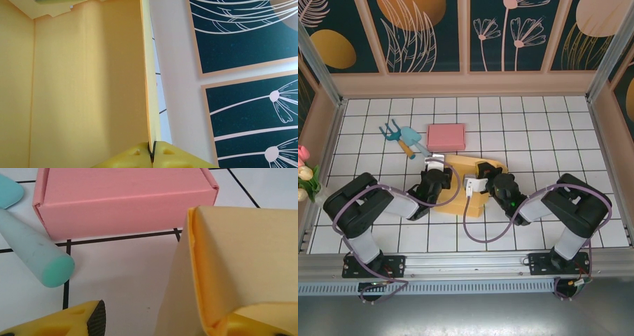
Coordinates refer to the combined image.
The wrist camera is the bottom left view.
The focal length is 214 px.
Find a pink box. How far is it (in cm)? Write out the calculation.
Pixel: (123, 183)
Edge pixels: (33, 193), (212, 175)
Size in the image = √((212 − 33)² + (193 − 175)²) = 180 px
Actual size ≈ 15.4 cm
Depth = focal length × actual size / size in the image = 214 × 15.4 / 180 = 18.3 cm
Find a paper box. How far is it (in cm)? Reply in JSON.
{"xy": [249, 259], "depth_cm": 5.5}
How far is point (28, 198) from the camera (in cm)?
22.6
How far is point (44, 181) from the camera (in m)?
0.18
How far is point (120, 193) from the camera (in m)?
0.17
